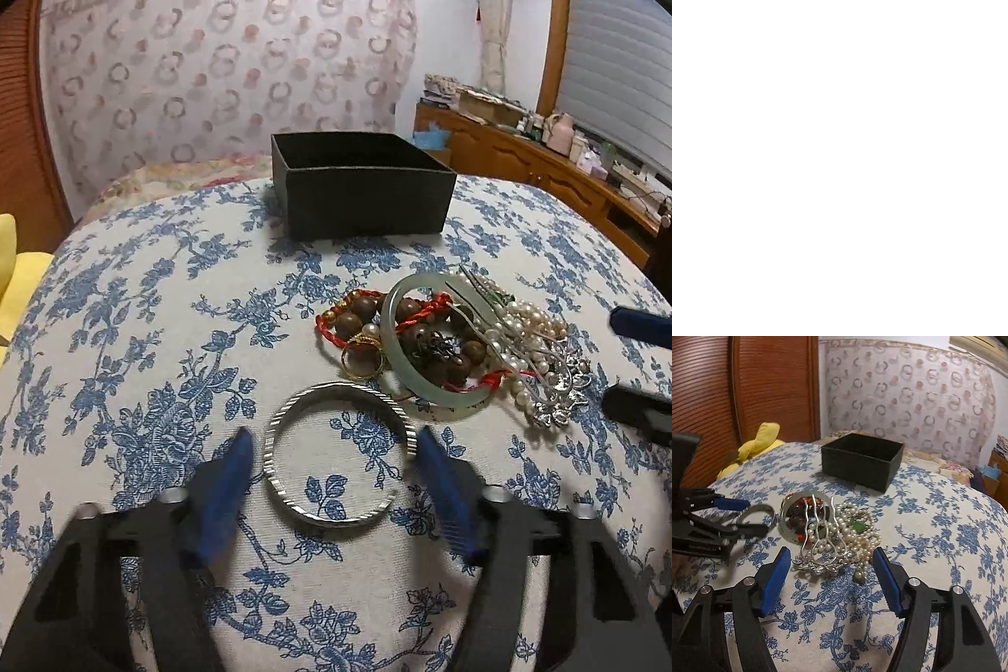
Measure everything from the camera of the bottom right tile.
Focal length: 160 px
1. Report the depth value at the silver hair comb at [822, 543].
174 millimeters
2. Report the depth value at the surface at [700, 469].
586 millimeters
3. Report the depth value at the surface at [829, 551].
172 millimeters
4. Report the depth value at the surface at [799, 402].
1046 millimeters
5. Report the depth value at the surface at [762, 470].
329 millimeters
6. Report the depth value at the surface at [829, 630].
105 millimeters
